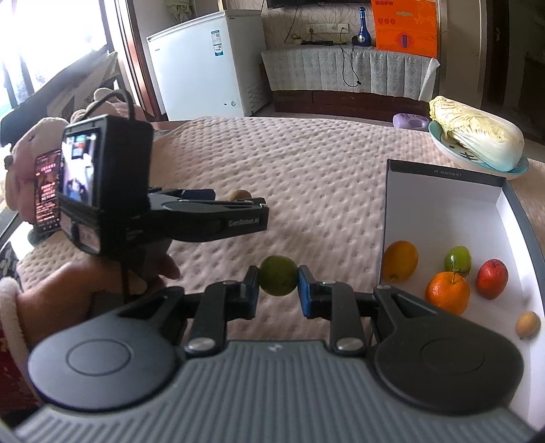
(1) Nearer to camera: the spot at (x=380, y=37), or the spot at (x=78, y=222)?
Solution: spot at (x=78, y=222)
(2) Work out how far the spot at (x=380, y=37) is from the spot at (x=149, y=134). Measure in centimeters. Digits only.
Solution: 165.8
(3) Next, the distance between the spot at (x=314, y=329) and the spot at (x=187, y=285). Measure in centimeters. Digits only.
Solution: 12.8
(4) How far does the spot at (x=185, y=81) lie from the point of view of this shot (centimeters)? Digits only.
Solution: 171.7
(5) Order the spot at (x=149, y=134) and the spot at (x=187, y=285) by distance to the camera: which is closest?
Solution: spot at (x=149, y=134)
(6) Pick the nearer of the spot at (x=257, y=9) and the spot at (x=314, y=329).
Solution: spot at (x=314, y=329)
